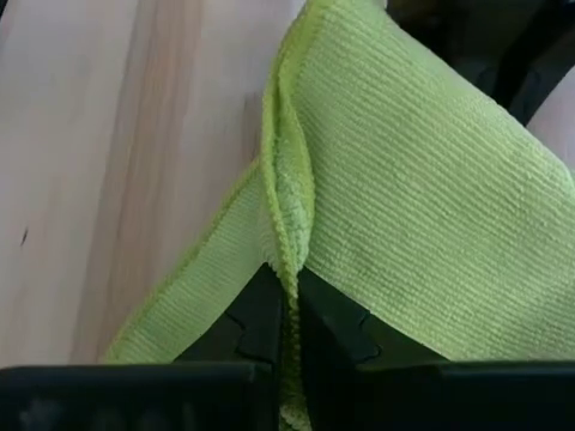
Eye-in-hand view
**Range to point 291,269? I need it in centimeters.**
9.7 centimeters

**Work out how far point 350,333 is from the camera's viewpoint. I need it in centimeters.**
6.9 centimeters

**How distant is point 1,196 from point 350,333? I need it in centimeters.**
15.3 centimeters

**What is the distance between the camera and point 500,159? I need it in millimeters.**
131 millimeters

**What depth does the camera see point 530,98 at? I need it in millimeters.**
157 millimeters

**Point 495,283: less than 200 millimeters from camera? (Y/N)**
Y

